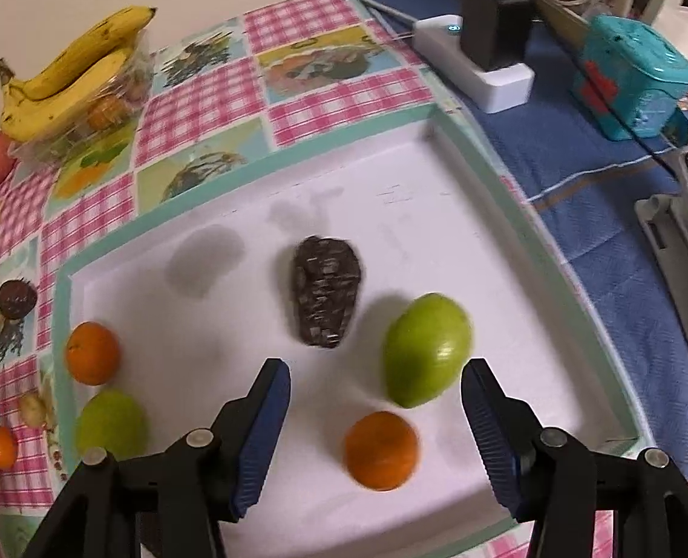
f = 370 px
Depth estimate for pixel [351, 201], please.
Answer: 22.1cm
Guess how far pixel [530, 332] is from the lens.
Answer: 17.3cm
Now find how far pixel [164, 415] is from pixel [340, 352].
Answer: 10.9cm
Please report the distance between the lens and pixel [340, 352].
Answer: 18.5cm
If you measured from the camera, would pixel [164, 415] or pixel [67, 253] be closer?
Answer: pixel [164, 415]
Camera-to-pixel [391, 250] range?
Answer: 20.4cm
Work out how far pixel [672, 226] is from the camera's viewpoint.
Answer: 17.9cm
Tell me the distance between pixel [351, 201] and pixel [530, 332].
Answer: 12.8cm
